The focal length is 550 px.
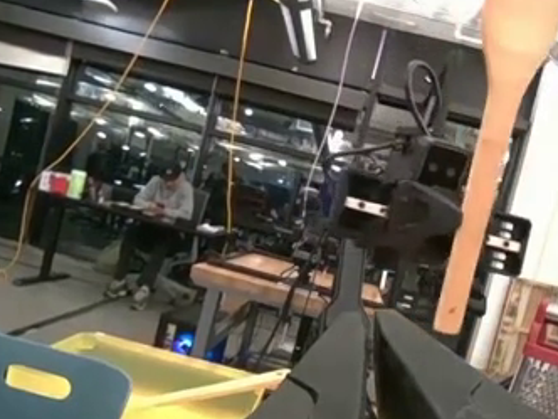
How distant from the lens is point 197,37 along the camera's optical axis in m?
4.76

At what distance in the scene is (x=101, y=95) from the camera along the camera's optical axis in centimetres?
484.1

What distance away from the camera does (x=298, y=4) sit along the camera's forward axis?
11.536ft

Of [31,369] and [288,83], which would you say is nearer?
[31,369]

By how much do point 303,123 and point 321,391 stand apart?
463.1 cm

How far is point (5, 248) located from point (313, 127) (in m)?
2.82

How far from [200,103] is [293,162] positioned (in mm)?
935

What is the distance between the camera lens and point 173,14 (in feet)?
15.71

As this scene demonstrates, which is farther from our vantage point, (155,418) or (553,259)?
(553,259)

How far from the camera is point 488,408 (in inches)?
2.50

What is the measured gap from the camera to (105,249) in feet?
15.38

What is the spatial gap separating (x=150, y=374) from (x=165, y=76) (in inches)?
169.38

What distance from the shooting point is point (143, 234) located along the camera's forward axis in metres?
4.36

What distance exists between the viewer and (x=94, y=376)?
0.48 meters

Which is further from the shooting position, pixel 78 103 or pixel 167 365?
pixel 78 103

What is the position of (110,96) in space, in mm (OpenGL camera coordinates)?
(-1429, 954, -4833)

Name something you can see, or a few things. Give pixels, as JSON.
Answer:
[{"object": "light wooden spatula", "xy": [489, 135]}]

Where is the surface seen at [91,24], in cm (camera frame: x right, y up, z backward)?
(-158.3, 156.7, -486.1)
